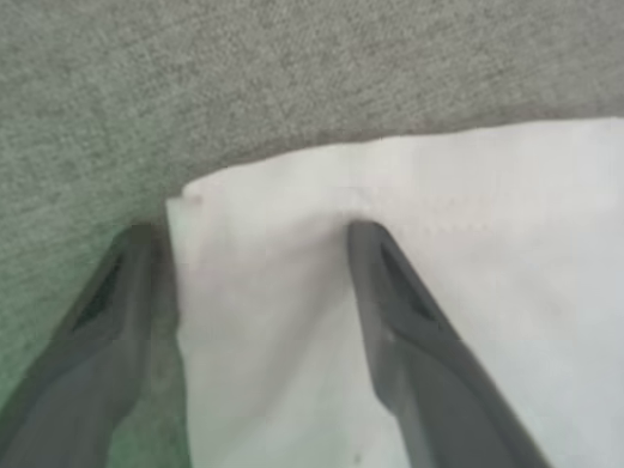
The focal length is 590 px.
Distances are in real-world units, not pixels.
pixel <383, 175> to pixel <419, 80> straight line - 23 mm.
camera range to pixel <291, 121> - 107 mm.
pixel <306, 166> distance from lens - 103 mm.
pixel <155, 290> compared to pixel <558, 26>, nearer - Pixel <155, 290>.
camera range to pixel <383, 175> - 108 mm.
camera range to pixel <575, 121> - 123 mm.
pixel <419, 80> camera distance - 116 mm.
